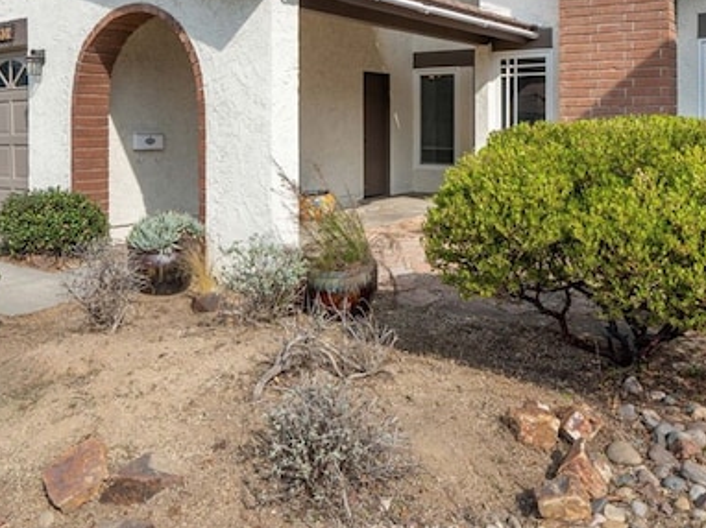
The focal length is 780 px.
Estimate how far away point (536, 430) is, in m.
4.23
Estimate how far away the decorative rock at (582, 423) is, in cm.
423.8
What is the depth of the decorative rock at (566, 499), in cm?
354.9
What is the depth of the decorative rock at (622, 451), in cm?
411.3
